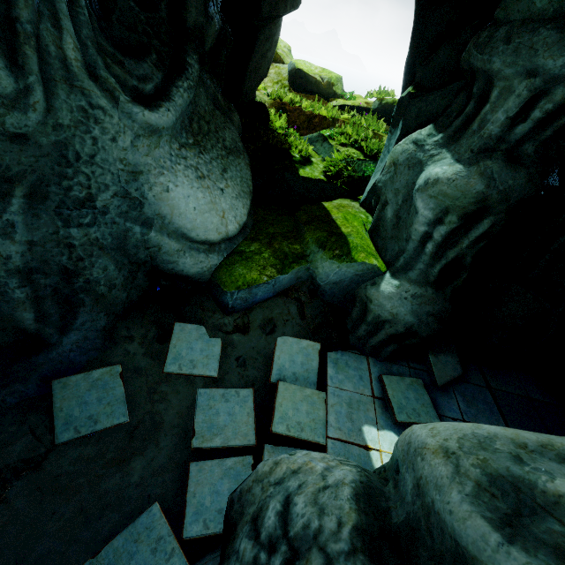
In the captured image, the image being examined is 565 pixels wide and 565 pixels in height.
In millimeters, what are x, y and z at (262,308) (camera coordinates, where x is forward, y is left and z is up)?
(4645, 327, -428)

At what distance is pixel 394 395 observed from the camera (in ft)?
15.0

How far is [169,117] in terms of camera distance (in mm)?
3502

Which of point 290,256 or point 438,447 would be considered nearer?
point 438,447

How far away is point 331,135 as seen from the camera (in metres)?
7.91

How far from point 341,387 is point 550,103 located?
14.6ft

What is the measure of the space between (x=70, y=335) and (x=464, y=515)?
4391 mm

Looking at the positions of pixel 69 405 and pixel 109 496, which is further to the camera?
pixel 69 405

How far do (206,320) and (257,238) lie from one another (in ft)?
5.35

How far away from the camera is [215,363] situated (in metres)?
4.35

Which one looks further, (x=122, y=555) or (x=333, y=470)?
(x=122, y=555)

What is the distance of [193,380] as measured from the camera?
424cm

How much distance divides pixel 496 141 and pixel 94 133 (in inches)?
187

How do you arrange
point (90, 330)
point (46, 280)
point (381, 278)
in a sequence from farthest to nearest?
point (381, 278), point (90, 330), point (46, 280)

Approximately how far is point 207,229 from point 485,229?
3900 millimetres

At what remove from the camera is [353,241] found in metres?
4.68

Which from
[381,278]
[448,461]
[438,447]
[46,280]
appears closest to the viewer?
[448,461]

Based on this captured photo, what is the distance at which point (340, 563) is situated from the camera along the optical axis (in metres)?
1.12

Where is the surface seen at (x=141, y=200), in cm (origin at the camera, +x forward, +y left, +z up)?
(352, 176, 102)

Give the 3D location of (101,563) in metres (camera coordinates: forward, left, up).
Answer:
(2.71, 1.74, -2.70)

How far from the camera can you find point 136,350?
4.20 m

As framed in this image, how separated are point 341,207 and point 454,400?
414 cm

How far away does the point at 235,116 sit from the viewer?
5.66m
